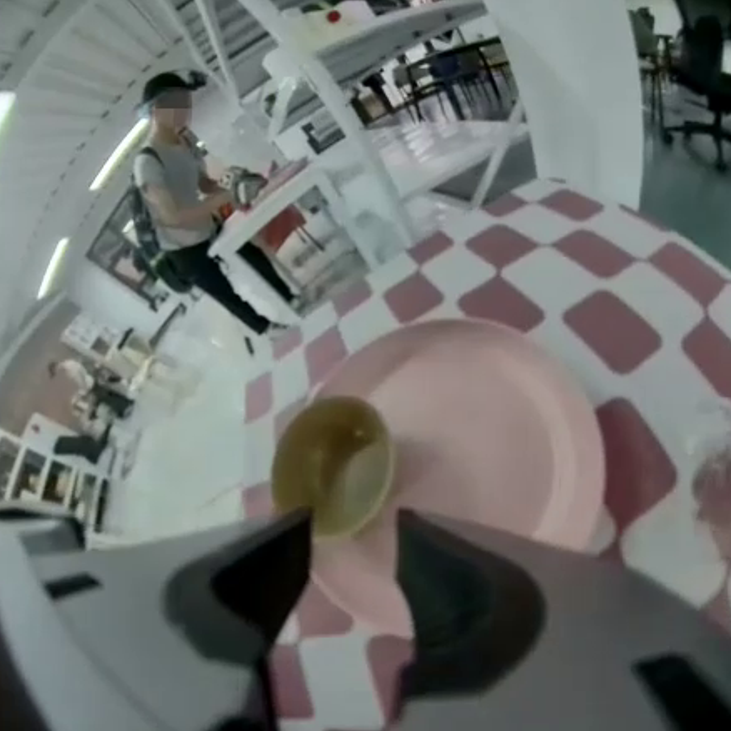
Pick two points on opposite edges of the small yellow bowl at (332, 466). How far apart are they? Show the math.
True size ≈ 10.6 cm
Edge pixels: (272, 467), (393, 467)
Size in the image = 393 - 272 = 121 px
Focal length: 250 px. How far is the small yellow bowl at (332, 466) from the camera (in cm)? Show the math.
Depth = focal length × true size / size in the image = 250 × 10.6 / 121 = 21.9 cm
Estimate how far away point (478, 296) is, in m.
0.251
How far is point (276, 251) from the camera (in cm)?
190.2
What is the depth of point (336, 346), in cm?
33.1
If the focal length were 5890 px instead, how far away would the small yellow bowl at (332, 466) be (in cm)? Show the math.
Depth = focal length × true size / size in the image = 5890 × 10.6 / 121 = 516.0 cm
